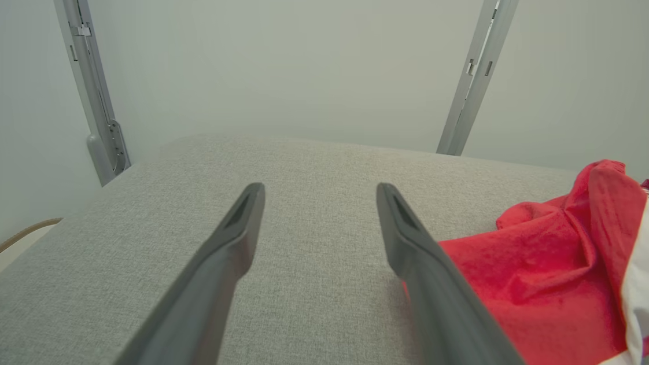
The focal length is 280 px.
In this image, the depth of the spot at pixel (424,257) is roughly 7.5 centimeters.
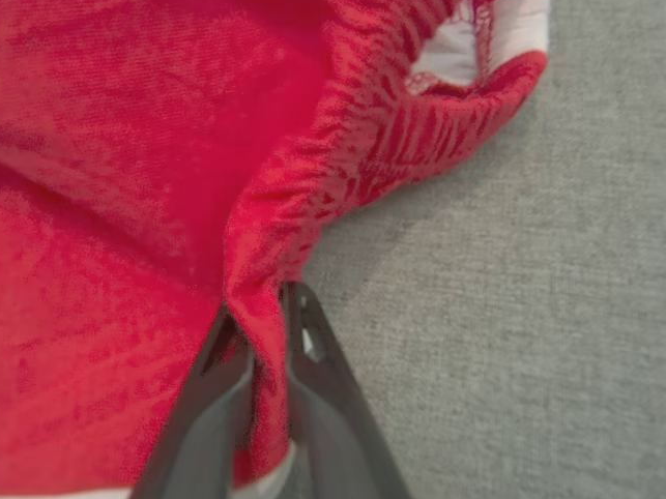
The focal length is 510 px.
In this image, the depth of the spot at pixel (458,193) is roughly 12.7 centimeters.
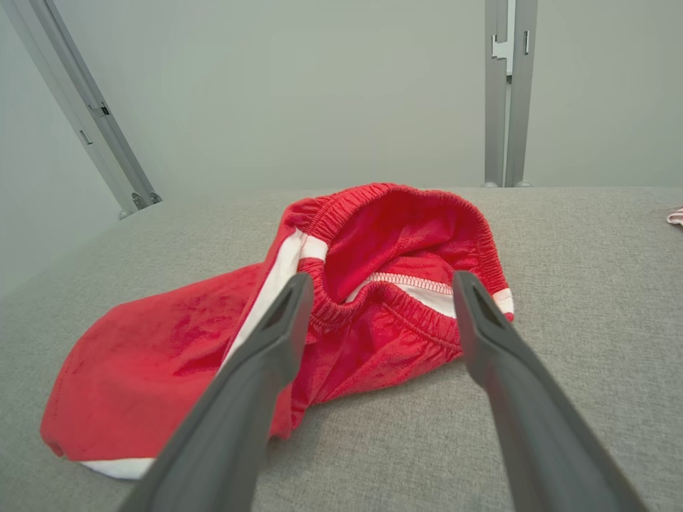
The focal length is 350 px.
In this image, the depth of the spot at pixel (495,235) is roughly 31.6 centimeters.
